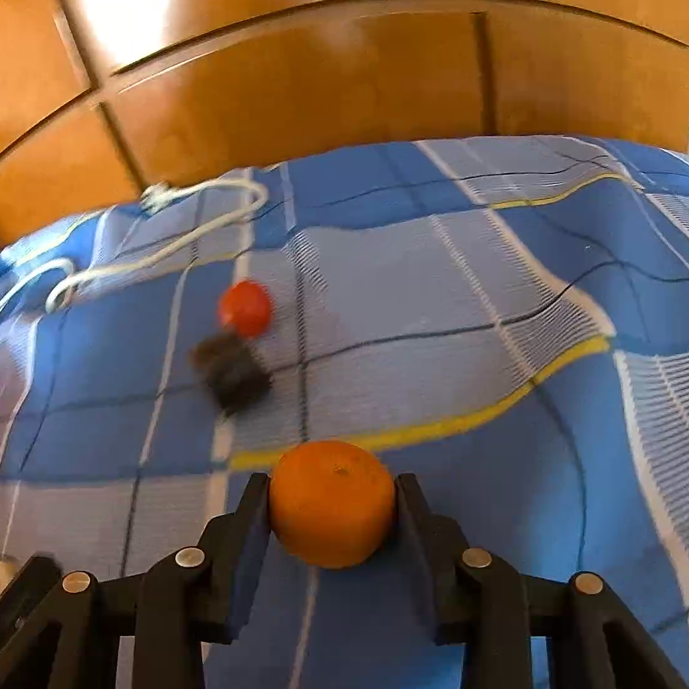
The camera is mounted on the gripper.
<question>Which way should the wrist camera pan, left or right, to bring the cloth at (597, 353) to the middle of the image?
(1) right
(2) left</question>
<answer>(1)</answer>
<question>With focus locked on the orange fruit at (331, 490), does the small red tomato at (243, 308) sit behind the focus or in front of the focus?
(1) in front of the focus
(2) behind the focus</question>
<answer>(2)</answer>
